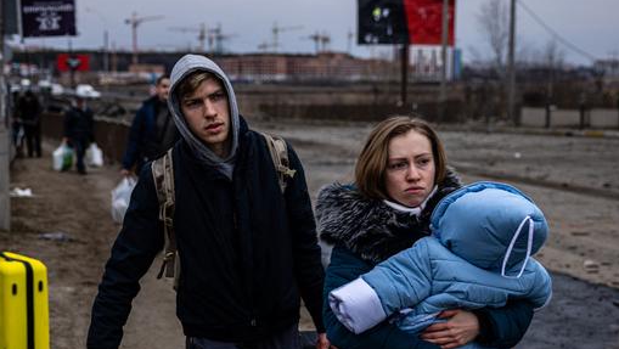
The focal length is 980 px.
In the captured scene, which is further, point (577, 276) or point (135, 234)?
point (577, 276)

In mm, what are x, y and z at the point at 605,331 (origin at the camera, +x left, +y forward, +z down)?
(-2249, 7471, 1194)

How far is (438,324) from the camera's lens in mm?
2637

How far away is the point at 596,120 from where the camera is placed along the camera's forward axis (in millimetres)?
44072

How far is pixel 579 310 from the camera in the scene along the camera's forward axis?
8.12m

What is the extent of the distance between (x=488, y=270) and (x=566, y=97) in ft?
190

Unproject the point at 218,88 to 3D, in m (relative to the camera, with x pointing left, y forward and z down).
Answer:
(0.31, 3.30, -0.29)

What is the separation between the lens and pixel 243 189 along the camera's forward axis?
327 centimetres

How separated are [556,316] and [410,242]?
5.49m

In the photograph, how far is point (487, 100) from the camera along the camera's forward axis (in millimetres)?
60153

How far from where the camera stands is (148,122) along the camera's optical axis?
9773 millimetres

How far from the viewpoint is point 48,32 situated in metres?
12.6

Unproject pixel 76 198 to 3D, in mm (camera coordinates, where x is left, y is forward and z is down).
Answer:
(3828, 16001, 399)

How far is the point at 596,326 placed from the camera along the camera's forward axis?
761 centimetres

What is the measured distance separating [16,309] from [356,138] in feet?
106

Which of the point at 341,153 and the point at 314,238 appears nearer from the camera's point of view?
the point at 314,238

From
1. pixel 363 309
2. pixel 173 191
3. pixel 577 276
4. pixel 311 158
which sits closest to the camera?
pixel 363 309

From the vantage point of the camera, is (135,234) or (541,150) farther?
(541,150)

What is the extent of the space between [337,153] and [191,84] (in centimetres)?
2448

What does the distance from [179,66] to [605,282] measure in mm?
6895

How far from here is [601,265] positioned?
33.1ft

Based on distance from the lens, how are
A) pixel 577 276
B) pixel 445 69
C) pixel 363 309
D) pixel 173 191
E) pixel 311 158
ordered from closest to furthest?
pixel 363 309, pixel 173 191, pixel 577 276, pixel 311 158, pixel 445 69

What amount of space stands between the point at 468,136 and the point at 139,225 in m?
34.5
